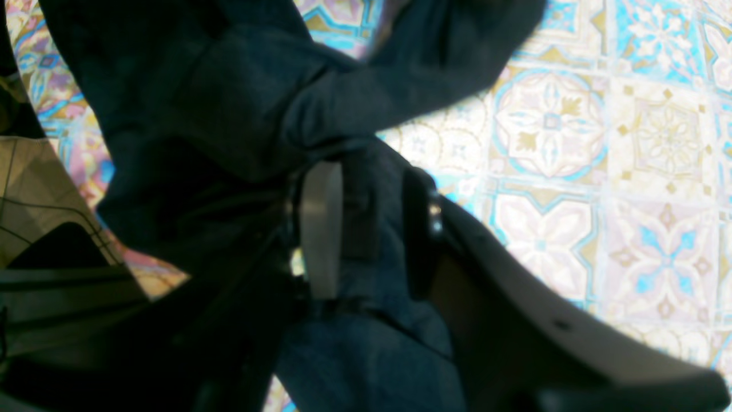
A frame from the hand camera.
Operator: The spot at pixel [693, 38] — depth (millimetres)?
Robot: 241 millimetres
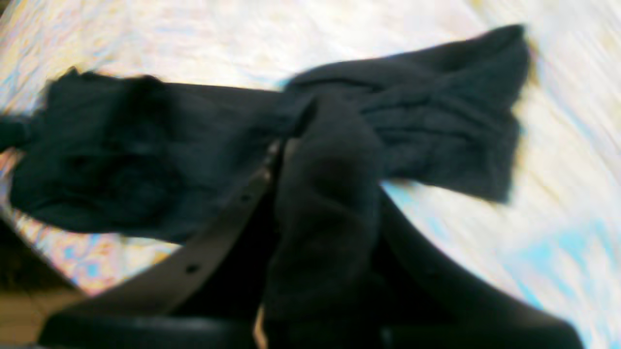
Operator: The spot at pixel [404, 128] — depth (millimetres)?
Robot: 159 millimetres
